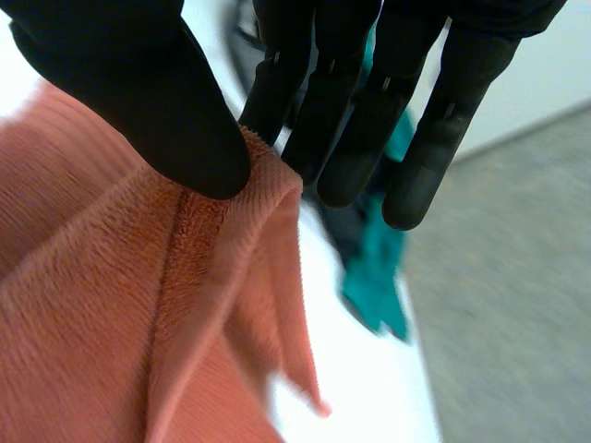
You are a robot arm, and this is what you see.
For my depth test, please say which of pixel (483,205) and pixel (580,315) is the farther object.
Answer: Pixel (483,205)
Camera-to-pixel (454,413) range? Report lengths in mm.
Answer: Approximately 579 mm
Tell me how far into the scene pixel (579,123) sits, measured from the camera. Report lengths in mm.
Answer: Approximately 729 mm
